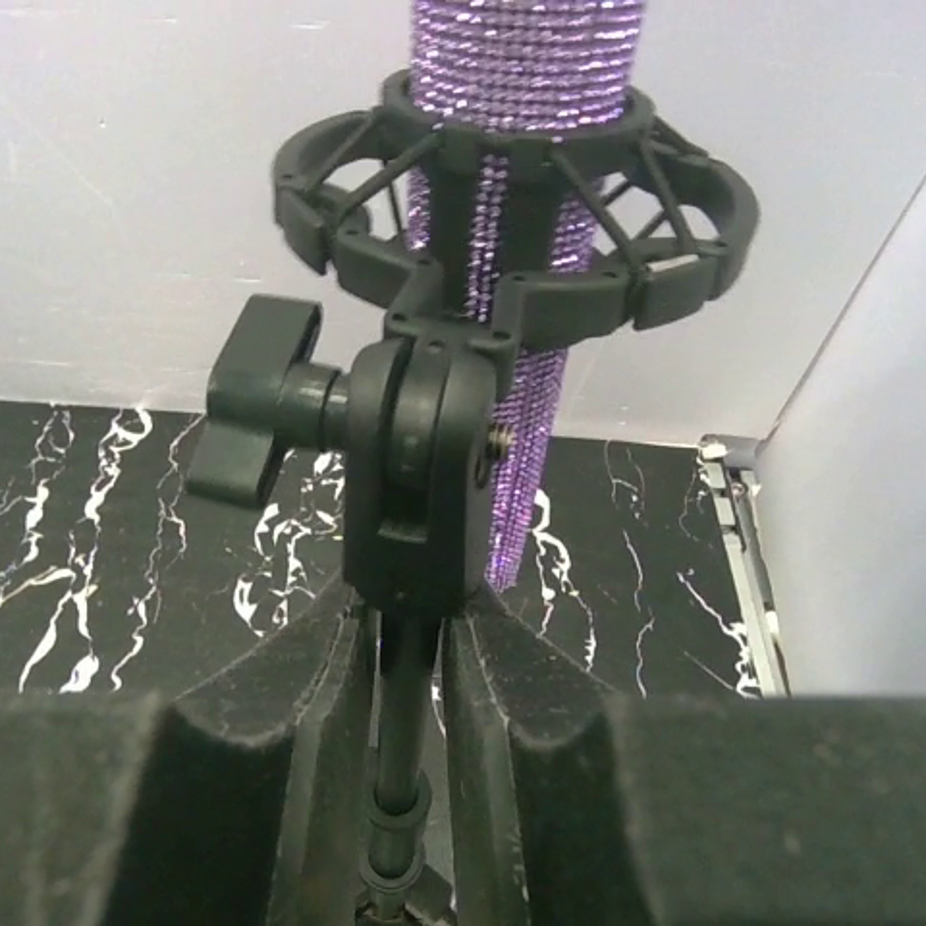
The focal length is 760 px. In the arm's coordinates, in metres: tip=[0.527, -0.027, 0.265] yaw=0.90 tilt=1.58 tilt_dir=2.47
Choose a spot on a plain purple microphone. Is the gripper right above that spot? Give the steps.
Plain purple microphone: at (498, 66)
Spot straight below the gripper: (408, 571)
Gap right in the image ≈ 0.010 m
Gap up in the image ≈ 0.037 m
Image right, in the arm's axes = (cos(yaw), sin(yaw)) = (cos(0.90), sin(0.90)) = (0.622, 0.783)
Image up, in the arm's axes = (-sin(yaw), cos(yaw)) = (-0.783, 0.622)
Move = gap right × image right + gap up × image up = 0.010 × (0.622, 0.783) + 0.037 × (-0.783, 0.622) = (-0.023, 0.031) m
Target = tip + move = (0.527, -0.027) + (-0.023, 0.031) = (0.504, 0.004) m
Distance to move = √((-0.023)² + 0.031²) = 0.039 m
Lined up (within 0.02 m)? 0.039 ≥ 0.02, so no
